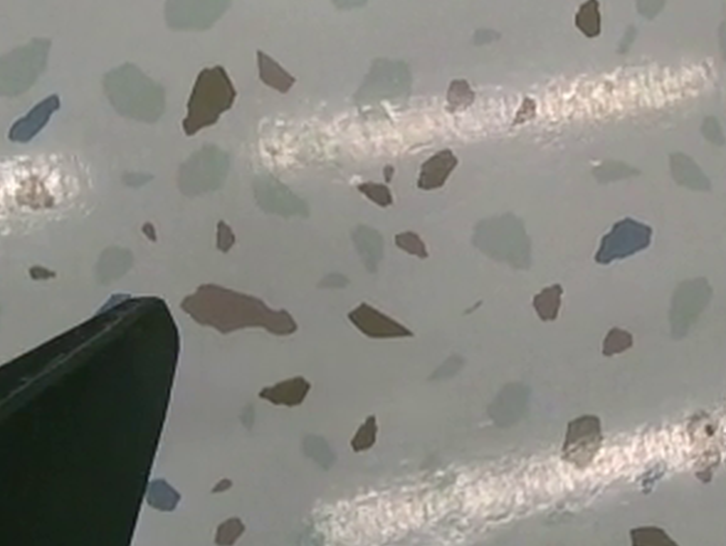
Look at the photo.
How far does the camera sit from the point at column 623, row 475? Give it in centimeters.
28.6 centimeters.
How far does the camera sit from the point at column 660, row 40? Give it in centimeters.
28.7 centimeters.
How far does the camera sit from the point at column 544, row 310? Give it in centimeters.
28.4 centimeters.
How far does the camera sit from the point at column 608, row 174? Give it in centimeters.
28.6 centimeters.
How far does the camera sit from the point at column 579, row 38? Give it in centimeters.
28.5 centimeters.
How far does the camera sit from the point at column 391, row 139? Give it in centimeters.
28.0 centimeters.
